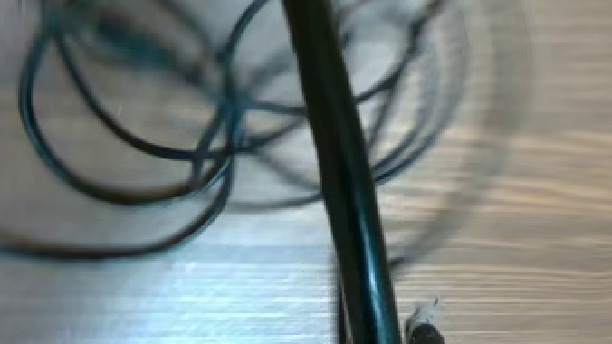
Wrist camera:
**Question:** Depth reading at point column 297, row 323 (cm)? No need to be exact. Reply in plain English.
**Answer:** About 34 cm.

**Question:** what is distance between point column 183, row 218 and point column 129, row 40
Measure in cm. No need to be exact. Reply in plain English.
**Answer:** Around 9 cm.

**Question:** Need depth of point column 86, row 133 from the camera. Measure in cm. No need to be exact. Reply in plain English.
**Answer:** I'd estimate 29 cm.

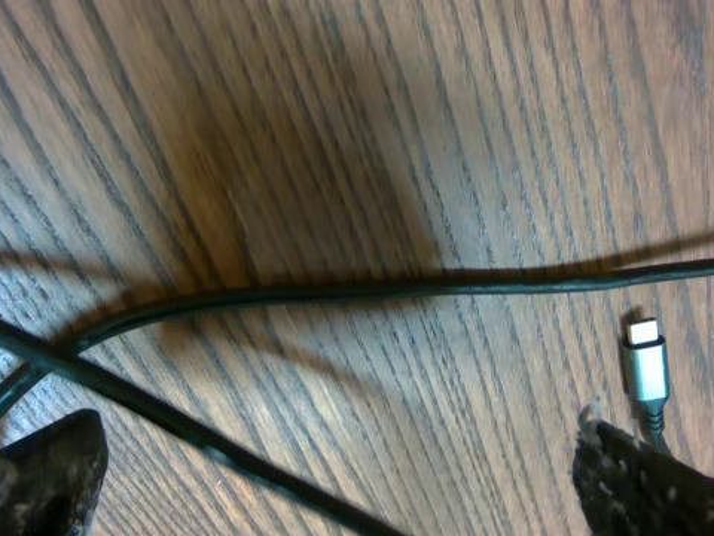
**Question:** Depth reading at point column 234, row 300 (cm)? No need to be exact. Reply in plain English.
**Answer:** About 11 cm.

**Question:** what is distance between point column 194, row 514 and point column 466, row 435
Measure in cm. No need to be exact. Reply in plain English.
**Answer:** Around 8 cm.

**Question:** Need depth of point column 466, row 435 from the camera. Measure in cm. No need to be exact. Reply in plain English.
**Answer:** I'd estimate 15 cm.

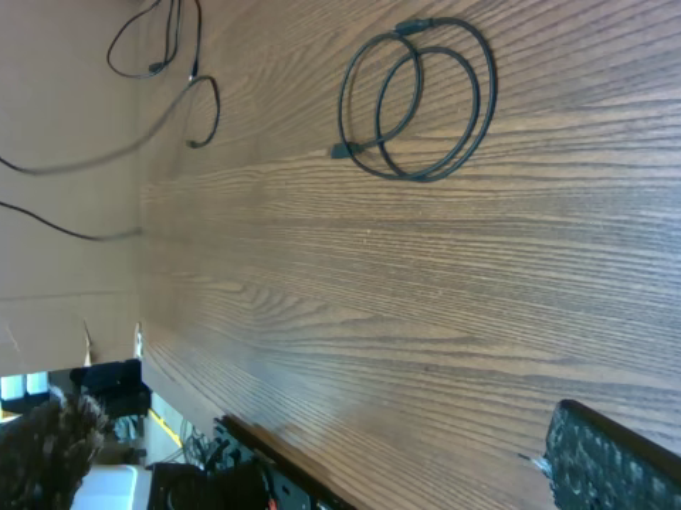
**Question:** Depth reading at point column 102, row 359 (cm)? No need to be exact. Reply in plain English.
**Answer:** About 95 cm.

**Question:** what is distance between point column 580, row 363 and point column 402, row 121
Measure in cm. No need to be exact. Reply in plain English.
**Answer:** Around 24 cm.

**Question:** Need depth of point column 402, row 121 from the camera. Measure in cm. No need to be exact. Reply in plain English.
**Answer:** I'd estimate 41 cm.

